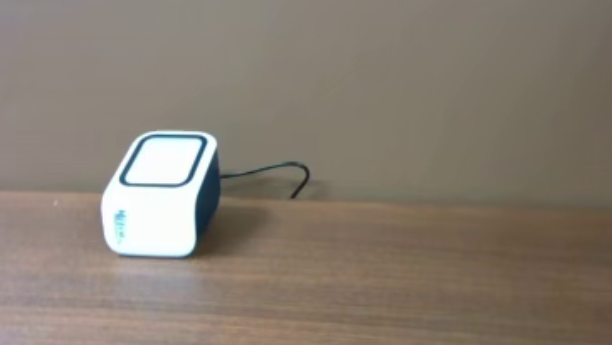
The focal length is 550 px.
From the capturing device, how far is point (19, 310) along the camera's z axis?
458mm

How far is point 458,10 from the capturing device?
0.549 meters

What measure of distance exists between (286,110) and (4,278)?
31.6 centimetres

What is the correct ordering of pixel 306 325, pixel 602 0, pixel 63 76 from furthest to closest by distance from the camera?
pixel 63 76 → pixel 602 0 → pixel 306 325

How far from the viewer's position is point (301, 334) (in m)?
0.407

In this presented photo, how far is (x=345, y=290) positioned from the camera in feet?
1.502

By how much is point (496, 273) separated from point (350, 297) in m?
0.137

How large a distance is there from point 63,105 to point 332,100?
0.313 m

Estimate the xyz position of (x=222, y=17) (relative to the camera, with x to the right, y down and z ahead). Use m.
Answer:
(-0.084, -0.160, 0.597)

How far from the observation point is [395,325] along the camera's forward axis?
408 mm

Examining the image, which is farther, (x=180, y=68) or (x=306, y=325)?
(x=180, y=68)

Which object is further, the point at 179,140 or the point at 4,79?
the point at 4,79

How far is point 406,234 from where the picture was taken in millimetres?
549

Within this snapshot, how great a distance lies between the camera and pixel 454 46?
562 millimetres

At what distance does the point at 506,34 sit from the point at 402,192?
0.671 ft

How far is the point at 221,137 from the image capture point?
0.645 m

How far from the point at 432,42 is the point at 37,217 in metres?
0.463

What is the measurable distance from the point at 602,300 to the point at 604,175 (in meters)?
0.205

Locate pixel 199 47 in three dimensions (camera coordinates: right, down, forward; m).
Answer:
(-0.112, -0.132, 0.613)

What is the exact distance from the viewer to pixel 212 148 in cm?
56.6

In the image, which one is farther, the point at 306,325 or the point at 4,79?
the point at 4,79

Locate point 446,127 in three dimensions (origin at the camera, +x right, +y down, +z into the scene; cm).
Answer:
(15.5, -5.0, 59.3)

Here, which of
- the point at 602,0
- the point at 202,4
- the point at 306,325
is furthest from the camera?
the point at 202,4
